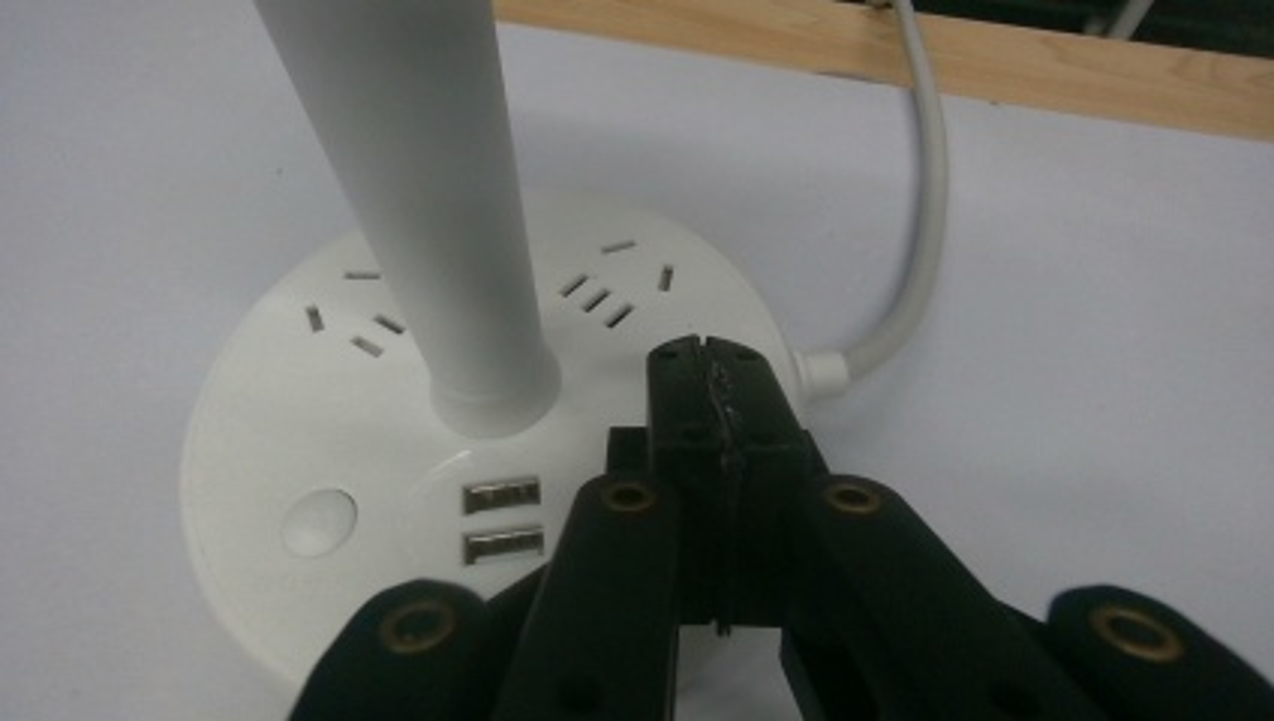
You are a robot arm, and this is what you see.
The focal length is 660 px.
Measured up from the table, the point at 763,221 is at zero millimetres.
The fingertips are thirty-nine millimetres off the table.
